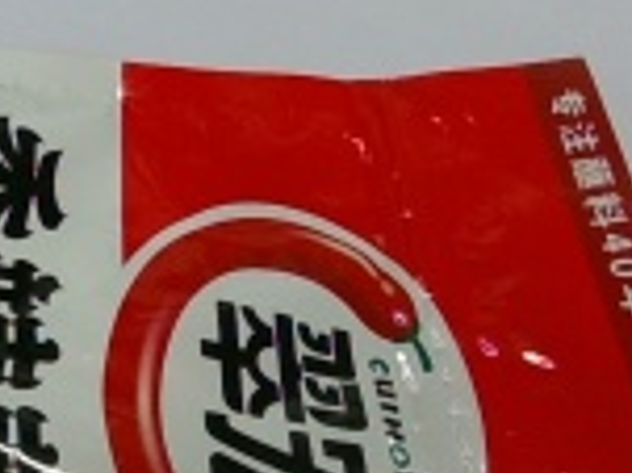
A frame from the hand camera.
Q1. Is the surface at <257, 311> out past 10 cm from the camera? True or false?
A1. true

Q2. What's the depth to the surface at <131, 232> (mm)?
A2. 164 mm

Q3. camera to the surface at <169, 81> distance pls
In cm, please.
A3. 18.9 cm

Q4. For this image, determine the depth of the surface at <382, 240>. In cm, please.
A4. 17.7 cm

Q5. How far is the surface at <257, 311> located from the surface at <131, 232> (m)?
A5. 0.028 m

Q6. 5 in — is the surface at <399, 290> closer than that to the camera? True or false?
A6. false

